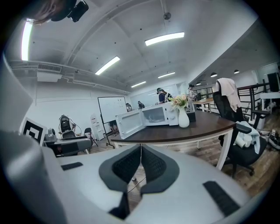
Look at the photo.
The estimated distance from the surface at x=93, y=114 to the surface at x=111, y=98 is 1.54 metres.
The surface at x=149, y=81 has a depth from the camera of 5.65 metres.
In this image, the depth of the microwave @ x=150, y=117 is roughly 0.87 metres.
From the surface at x=142, y=129 to the microwave @ x=150, y=117 it is 0.20 metres.
When the surface at x=142, y=129 and the surface at x=184, y=77 are compared by distance to the camera, the closer is the surface at x=142, y=129.
The camera is separated from the surface at x=111, y=98 by 2.40 metres.
